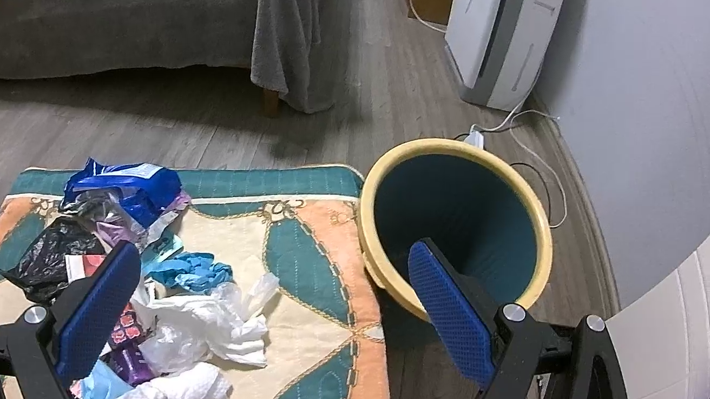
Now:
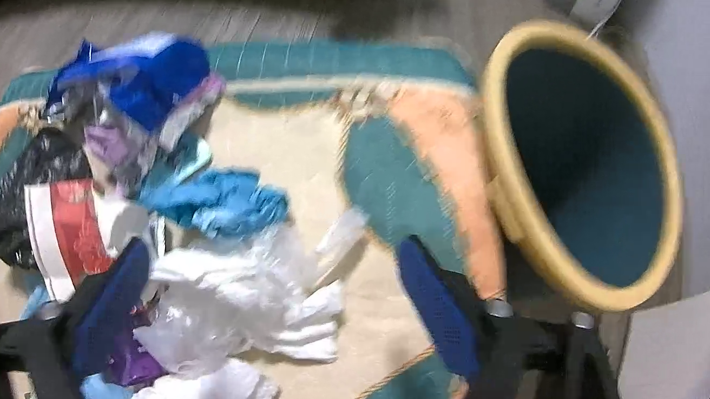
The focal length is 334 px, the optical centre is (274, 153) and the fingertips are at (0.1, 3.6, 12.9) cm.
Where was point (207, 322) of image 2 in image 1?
[186, 336]
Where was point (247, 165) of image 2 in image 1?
[206, 251]
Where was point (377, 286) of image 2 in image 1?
[289, 320]
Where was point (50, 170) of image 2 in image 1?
[72, 248]
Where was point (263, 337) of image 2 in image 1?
[219, 346]
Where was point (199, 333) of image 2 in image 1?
[181, 342]
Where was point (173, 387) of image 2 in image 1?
[163, 382]
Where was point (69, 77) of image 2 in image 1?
[82, 183]
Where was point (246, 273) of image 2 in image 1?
[209, 302]
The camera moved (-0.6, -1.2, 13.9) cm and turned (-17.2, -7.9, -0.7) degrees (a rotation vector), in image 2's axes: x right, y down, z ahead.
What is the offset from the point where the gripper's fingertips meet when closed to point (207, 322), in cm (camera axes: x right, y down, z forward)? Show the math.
Same point in image 1: (186, 336)
Lens distortion: too large to triangulate
Depth by eye ≈ 15.3 cm
Right of the camera ≈ -3.4 cm
Down from the camera ≈ 8.7 cm
Offset = (right, down, depth) - fingertips = (-3.4, 8.7, 15.3) - (0.1, 3.6, 12.9) = (-3.5, 5.1, 2.4) cm
Would closing now pinch that exact spot? no
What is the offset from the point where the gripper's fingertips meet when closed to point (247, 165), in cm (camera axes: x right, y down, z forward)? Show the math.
Same point in image 1: (206, 251)
Lens distortion: too large to triangulate
Depth by eye ≈ 23.4 cm
Right of the camera = (x - centre x) * depth / focal length = (247 - 274) * 23.4 / 334 = -1.9 cm
Down from the camera = (y - centre y) * depth / focal length = (165 - 153) * 23.4 / 334 = 0.8 cm
Offset = (right, down, depth) - fingertips = (-1.9, 0.8, 23.4) - (0.1, 3.6, 12.9) = (-2.0, -2.8, 10.5) cm
Would closing now pinch that exact spot? no
